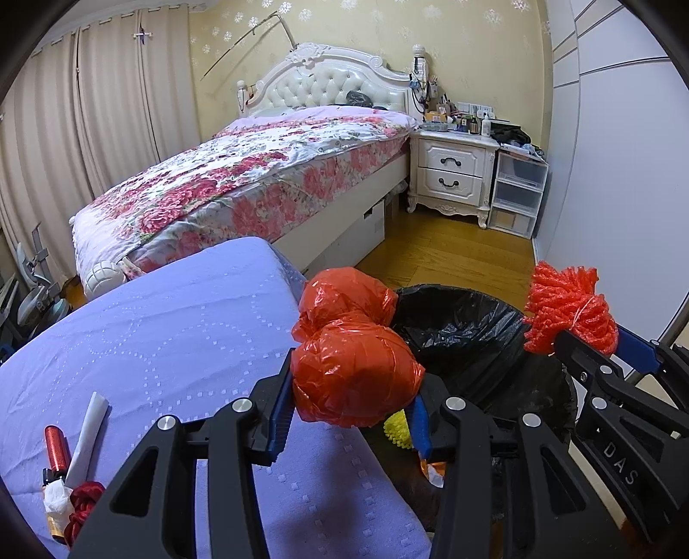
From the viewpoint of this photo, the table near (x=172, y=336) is 18.7 cm away.
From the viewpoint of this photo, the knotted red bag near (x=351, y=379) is 7.6 cm away.
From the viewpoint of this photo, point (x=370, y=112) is 129.0 cm away.
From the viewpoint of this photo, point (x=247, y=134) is 149.1 cm away.
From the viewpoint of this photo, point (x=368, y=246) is 131.9 cm away.
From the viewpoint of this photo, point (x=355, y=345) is 8.2 cm away.
